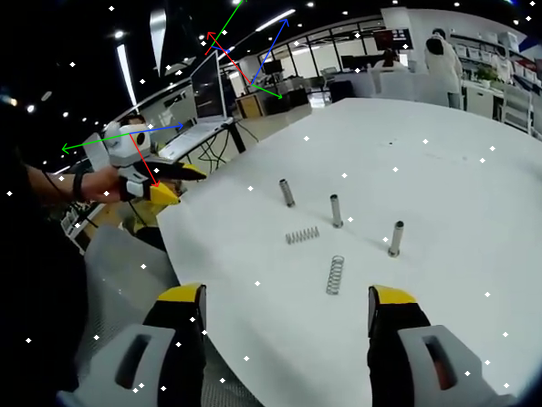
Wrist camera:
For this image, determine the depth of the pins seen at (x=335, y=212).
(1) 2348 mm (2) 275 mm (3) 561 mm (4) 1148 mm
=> (2)
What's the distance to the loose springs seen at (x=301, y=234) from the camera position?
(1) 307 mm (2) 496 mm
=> (1)
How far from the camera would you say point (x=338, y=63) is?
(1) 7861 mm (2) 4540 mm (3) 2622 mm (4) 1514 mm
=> (2)
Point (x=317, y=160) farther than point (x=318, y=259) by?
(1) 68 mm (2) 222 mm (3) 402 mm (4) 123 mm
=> (2)
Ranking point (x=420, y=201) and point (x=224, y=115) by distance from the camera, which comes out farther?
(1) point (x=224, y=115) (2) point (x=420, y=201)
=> (1)
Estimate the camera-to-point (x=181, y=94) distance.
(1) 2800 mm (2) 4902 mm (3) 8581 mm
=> (2)
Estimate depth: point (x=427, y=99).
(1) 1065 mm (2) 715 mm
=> (2)
